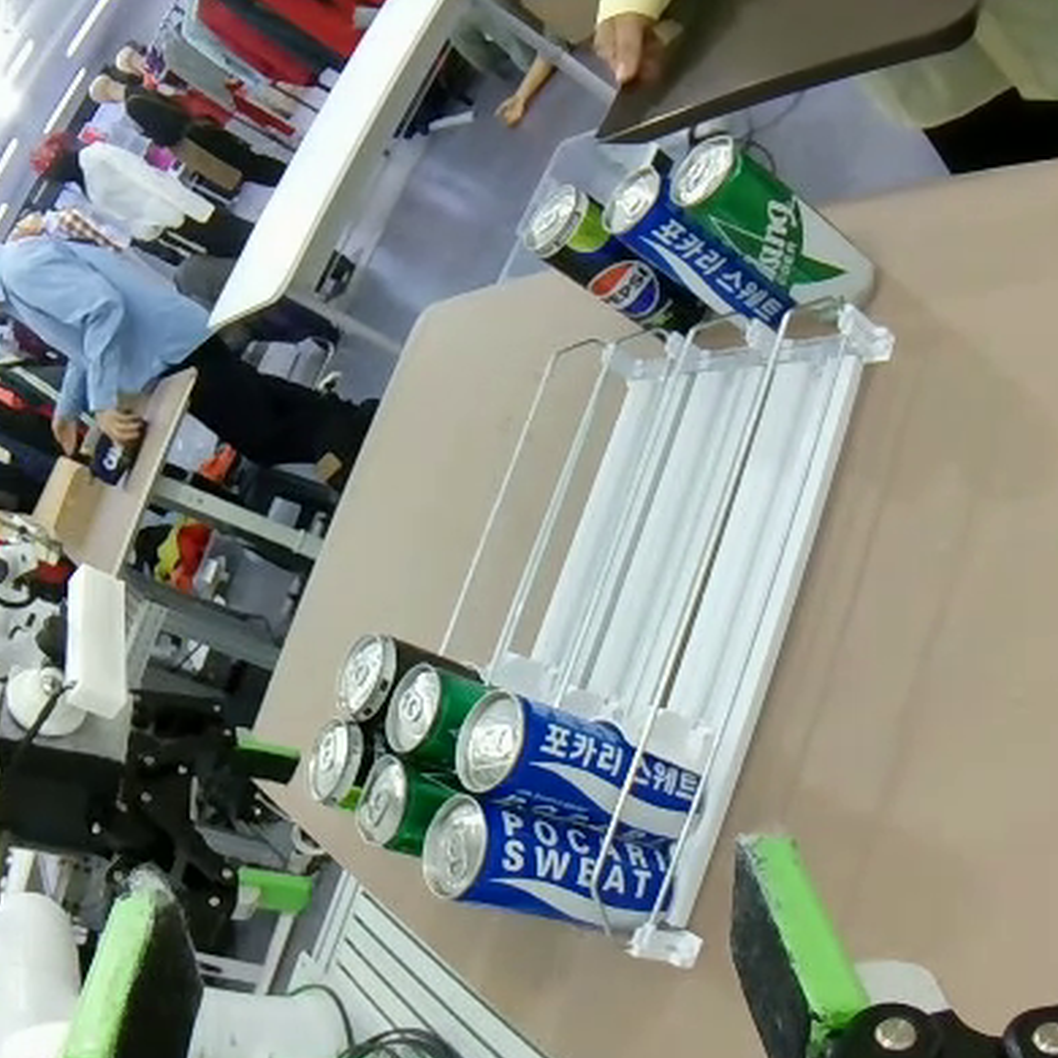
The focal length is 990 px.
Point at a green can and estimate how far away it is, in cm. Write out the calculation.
Location: (435, 701)
Edges: (410, 763), (447, 672)
Size in pixels = sqrt((447 - 410)**2 + (763 - 672)**2) = 98 px
True size ~ 5.3 cm
Depth = focal length * true size / size in pixels = 990 * 5.3 / 98 = 53.5 cm
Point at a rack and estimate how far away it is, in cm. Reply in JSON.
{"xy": [657, 587], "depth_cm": 62.3}
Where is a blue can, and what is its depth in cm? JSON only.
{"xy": [647, 221], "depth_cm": 55.5}
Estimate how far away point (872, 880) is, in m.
0.440
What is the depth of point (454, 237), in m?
3.578
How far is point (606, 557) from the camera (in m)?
0.674
